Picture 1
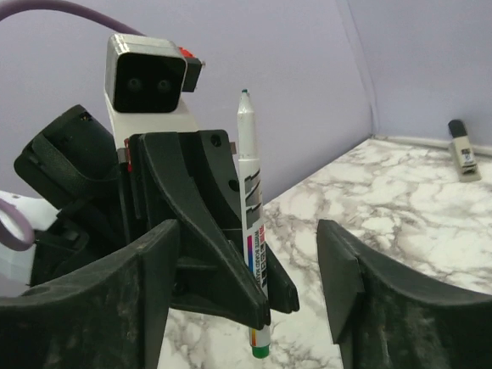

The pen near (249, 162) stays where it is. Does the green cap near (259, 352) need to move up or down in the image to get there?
up
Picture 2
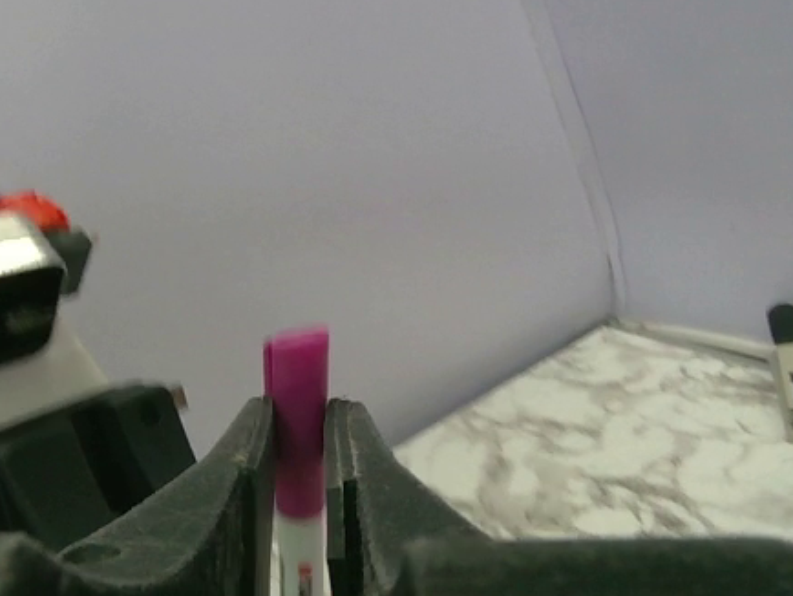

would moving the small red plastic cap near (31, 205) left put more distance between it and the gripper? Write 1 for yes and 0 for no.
1
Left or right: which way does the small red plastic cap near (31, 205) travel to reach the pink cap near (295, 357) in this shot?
right
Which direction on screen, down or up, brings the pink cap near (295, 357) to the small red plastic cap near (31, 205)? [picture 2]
up
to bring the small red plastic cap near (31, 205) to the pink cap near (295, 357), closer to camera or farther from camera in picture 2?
closer
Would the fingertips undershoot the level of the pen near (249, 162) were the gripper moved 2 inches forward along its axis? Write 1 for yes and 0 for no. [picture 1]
0
